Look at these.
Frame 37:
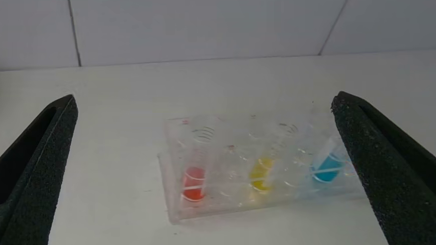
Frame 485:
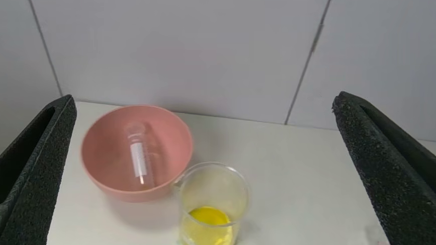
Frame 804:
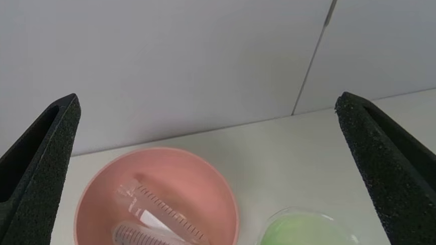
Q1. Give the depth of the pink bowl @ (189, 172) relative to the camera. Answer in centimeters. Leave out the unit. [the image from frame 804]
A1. 34.9

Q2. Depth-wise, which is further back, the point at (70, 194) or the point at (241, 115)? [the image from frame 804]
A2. point at (241, 115)

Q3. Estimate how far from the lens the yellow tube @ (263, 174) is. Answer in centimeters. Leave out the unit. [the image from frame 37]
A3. 39.2

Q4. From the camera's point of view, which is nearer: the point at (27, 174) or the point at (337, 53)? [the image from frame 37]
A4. point at (27, 174)

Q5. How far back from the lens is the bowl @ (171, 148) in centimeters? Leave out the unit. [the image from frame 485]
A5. 47.9

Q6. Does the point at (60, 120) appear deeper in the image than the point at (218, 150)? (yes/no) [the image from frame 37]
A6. no

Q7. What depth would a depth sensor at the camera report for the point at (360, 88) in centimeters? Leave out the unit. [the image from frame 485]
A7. 50.1

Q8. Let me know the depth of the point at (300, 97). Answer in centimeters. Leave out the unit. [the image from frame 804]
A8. 46.2

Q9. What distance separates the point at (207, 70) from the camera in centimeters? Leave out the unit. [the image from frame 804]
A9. 36.6

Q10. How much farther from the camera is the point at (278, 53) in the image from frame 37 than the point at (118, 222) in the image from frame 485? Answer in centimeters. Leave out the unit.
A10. 12.0

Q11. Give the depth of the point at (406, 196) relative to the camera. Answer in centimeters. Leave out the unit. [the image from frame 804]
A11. 8.6

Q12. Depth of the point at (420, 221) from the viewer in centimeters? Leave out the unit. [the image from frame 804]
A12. 8.2

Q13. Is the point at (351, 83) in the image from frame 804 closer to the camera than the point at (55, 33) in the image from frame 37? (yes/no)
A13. no

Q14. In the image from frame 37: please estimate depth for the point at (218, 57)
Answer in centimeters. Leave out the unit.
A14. 52.3

